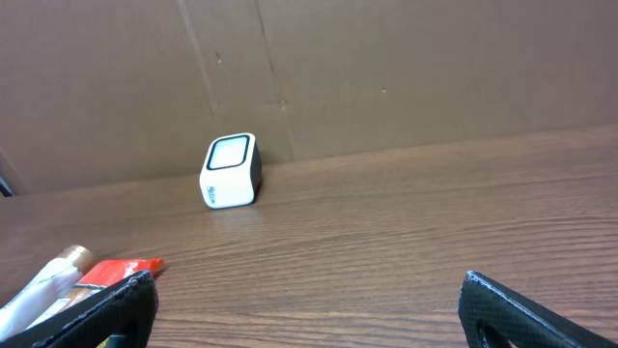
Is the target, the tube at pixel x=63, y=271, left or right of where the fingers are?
Left
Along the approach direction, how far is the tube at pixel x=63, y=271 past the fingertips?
Approx. 22.4 centimeters
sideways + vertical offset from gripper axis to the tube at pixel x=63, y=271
30.2 centimeters left, then 19.9 centimeters down
